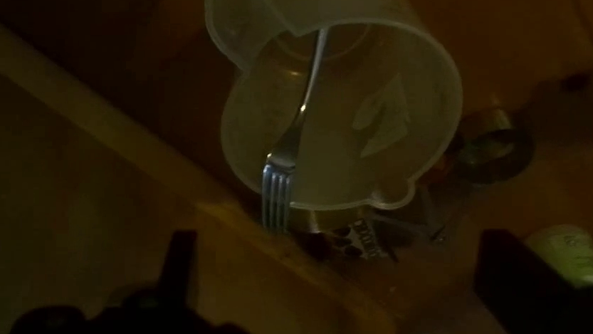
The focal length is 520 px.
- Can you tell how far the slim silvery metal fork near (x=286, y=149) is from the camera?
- 30.5 cm
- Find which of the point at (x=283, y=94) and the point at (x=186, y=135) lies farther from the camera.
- the point at (x=186, y=135)
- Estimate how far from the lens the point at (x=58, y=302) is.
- 30.4 cm
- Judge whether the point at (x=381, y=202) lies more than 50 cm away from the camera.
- no
